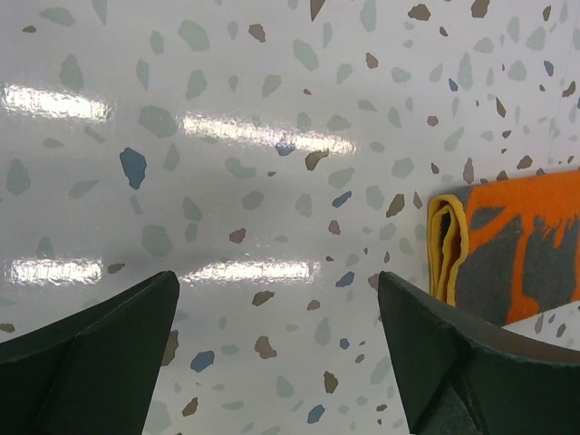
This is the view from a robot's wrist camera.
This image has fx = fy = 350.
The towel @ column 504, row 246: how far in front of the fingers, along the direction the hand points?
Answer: The forward distance from the fingertips along the approach axis to the towel @ column 504, row 246 is 0.092 metres.
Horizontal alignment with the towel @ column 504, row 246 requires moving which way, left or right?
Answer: With the gripper as reference, the towel @ column 504, row 246 sits to the right.
